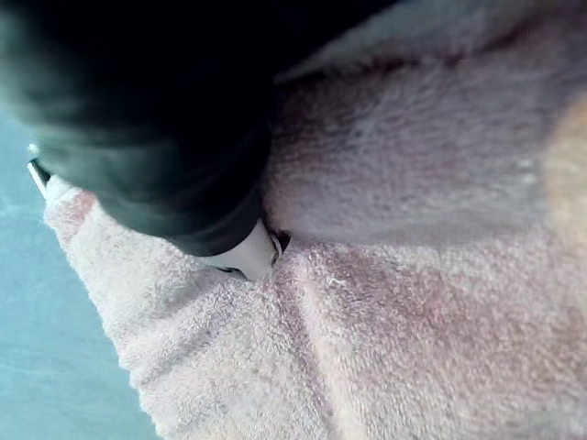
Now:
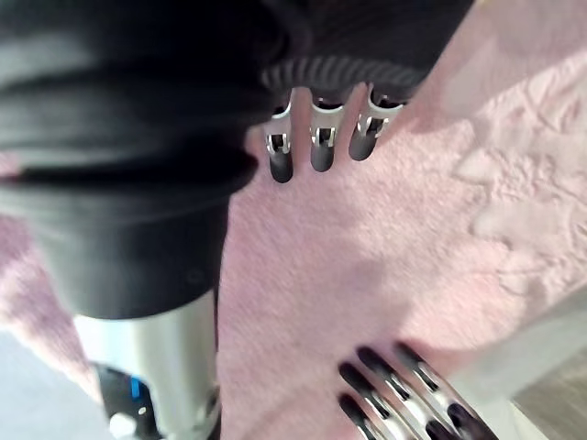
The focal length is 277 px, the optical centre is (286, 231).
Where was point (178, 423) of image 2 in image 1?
moved
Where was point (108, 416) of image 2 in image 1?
moved
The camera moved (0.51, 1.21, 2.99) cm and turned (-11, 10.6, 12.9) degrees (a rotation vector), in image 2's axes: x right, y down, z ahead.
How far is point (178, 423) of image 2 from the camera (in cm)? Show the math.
Match in image 1: it moved, so can't triangulate
Depth ≈ 7.2 cm
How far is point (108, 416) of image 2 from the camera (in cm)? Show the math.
Match in image 1: it moved, so can't triangulate
Depth ≈ 6.8 cm
